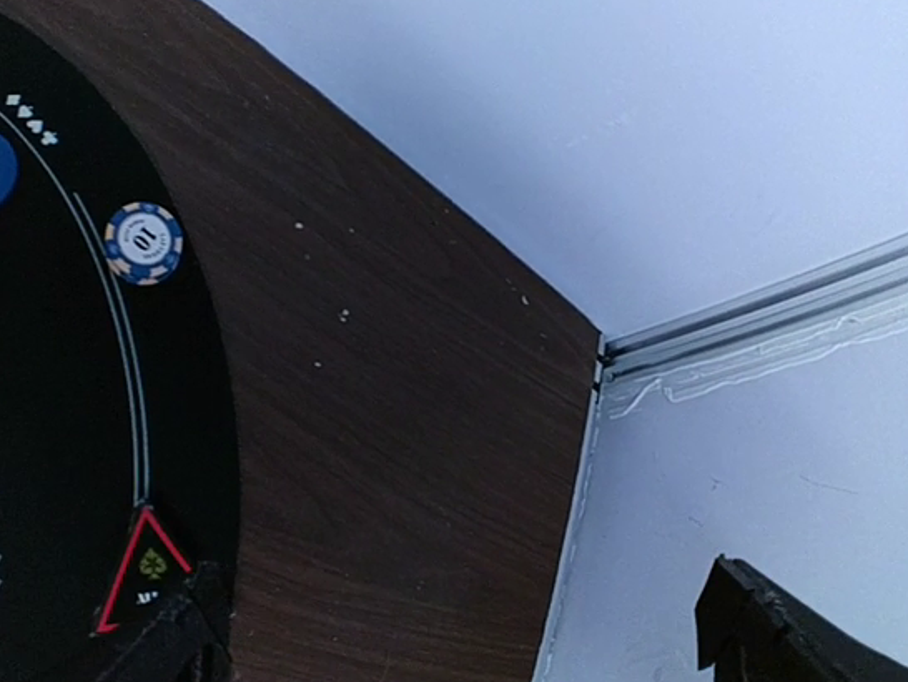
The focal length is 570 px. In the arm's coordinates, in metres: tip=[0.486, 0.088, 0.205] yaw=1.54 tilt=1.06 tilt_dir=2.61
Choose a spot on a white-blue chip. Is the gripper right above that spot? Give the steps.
White-blue chip: at (143, 233)
Spot straight below the gripper: (202, 563)
Gap right in the picture: about -0.058 m
Gap up in the picture: about 0.148 m
Picture right, in the arm's axes = (cos(yaw), sin(yaw)) = (cos(1.54), sin(1.54)) = (0.031, 1.000)
Picture up, in the arm's axes = (-sin(yaw), cos(yaw)) = (-1.000, 0.031)
Move = gap right * picture right + gap up * picture up = -0.058 * (0.031, 1.000) + 0.148 * (-1.000, 0.031) = (-0.150, -0.053) m
New position = tip + move = (0.486, 0.088) + (-0.150, -0.053) = (0.336, 0.035) m
Distance to move = sqrt((-0.150)^2 + (-0.053)^2) = 0.159 m
Lined up (within 0.02 m)? 0.159 >= 0.02, so no
